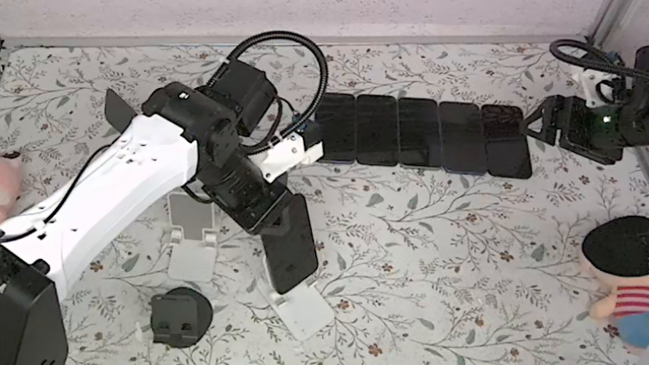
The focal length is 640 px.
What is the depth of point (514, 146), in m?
1.08
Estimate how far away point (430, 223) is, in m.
0.99
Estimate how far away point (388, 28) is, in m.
1.28
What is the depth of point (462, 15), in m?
1.26
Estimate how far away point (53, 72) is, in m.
1.20
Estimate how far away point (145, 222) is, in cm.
99.4
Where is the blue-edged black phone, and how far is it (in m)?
(463, 135), 1.104 m
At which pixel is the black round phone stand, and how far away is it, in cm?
(183, 317), 85.1 cm
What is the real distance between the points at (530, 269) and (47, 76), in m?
0.88
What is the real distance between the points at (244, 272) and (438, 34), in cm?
63.1
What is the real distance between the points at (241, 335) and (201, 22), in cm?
61.4
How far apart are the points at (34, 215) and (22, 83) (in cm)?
74.6
